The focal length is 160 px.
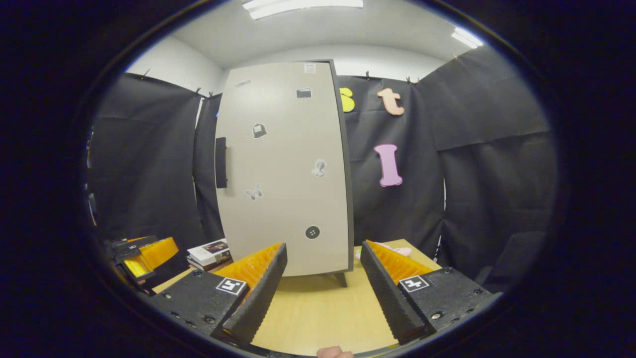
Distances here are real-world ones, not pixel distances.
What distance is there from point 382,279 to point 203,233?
1360mm

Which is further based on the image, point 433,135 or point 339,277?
point 433,135

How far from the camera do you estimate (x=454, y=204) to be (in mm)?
827

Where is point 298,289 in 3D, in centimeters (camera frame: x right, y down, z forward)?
(-7.9, 47.0, 49.1)

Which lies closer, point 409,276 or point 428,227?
point 409,276

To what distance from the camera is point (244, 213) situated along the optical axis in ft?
1.22

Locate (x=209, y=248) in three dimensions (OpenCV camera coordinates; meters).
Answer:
(-0.584, 0.396, 0.635)

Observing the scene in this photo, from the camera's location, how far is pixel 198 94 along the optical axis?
905mm

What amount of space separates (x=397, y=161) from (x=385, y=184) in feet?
0.64

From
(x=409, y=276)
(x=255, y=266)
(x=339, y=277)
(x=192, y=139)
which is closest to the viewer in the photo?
(x=409, y=276)

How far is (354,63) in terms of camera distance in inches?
40.11

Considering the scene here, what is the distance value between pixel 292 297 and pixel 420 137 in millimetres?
1279

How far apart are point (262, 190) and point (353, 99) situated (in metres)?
1.00

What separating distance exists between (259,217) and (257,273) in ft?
1.01

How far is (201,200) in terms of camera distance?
0.97 metres

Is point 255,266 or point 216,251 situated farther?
point 216,251

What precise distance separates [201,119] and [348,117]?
47.53 inches

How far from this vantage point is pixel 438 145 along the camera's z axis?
2.977 feet

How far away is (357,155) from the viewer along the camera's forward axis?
0.98 meters

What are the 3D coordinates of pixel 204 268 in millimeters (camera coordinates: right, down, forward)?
(-536, 453, 496)

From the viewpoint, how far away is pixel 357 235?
0.99m

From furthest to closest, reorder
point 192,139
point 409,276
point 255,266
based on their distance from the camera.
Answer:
point 192,139 → point 255,266 → point 409,276

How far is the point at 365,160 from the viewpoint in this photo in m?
0.97
